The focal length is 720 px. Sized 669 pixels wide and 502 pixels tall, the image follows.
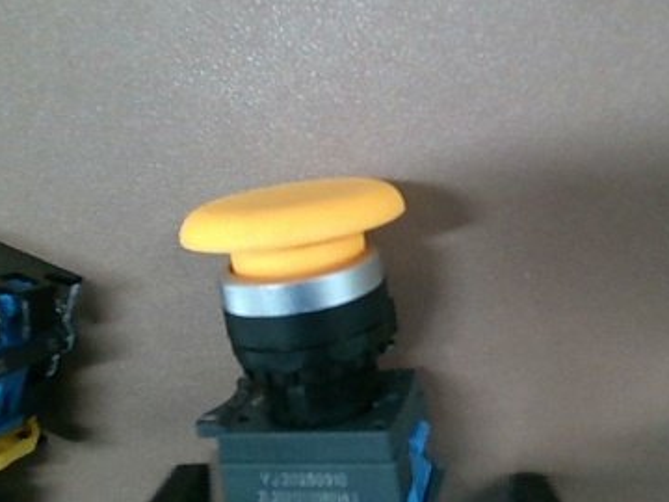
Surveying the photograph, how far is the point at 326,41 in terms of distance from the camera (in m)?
0.140

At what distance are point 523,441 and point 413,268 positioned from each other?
0.137 feet

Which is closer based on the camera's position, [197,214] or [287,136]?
[197,214]

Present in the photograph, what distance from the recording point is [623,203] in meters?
0.129

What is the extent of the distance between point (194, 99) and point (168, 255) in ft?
0.111

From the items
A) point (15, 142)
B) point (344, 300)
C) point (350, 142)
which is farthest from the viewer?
point (15, 142)

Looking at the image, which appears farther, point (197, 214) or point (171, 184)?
point (171, 184)

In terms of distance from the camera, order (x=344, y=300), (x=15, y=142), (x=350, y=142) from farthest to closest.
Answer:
(x=15, y=142)
(x=350, y=142)
(x=344, y=300)

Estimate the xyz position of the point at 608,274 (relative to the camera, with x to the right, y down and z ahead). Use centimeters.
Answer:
(5.2, 0.4, 13.2)

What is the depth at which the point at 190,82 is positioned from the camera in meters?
0.150

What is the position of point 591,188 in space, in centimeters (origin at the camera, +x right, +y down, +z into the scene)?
(4.8, -1.2, 13.0)

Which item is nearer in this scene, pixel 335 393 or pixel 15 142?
pixel 335 393

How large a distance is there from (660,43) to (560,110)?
21 millimetres

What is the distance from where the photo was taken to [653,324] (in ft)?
0.430

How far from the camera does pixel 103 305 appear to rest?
16.6 centimetres

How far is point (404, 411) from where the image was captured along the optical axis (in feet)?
0.425

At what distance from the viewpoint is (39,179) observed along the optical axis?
16.4 cm

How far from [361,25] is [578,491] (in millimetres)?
102

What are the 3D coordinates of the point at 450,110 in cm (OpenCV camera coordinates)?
(2.2, -2.7, 13.5)

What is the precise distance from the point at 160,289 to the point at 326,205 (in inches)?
2.26

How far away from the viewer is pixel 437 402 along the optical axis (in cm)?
14.7

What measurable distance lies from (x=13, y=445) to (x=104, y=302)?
3.4 centimetres

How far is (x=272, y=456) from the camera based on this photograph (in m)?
0.127
